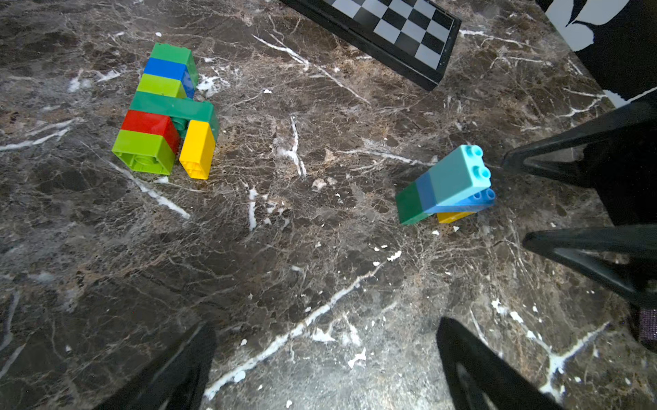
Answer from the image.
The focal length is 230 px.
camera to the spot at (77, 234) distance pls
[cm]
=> About 18.0 centimetres.
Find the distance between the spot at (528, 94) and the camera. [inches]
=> About 15.3 inches.
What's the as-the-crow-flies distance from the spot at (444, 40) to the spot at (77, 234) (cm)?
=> About 46.9 centimetres.
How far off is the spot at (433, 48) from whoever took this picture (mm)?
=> About 321 millimetres.
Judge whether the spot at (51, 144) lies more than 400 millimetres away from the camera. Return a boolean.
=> False
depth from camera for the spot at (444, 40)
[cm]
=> About 33.5 centimetres.
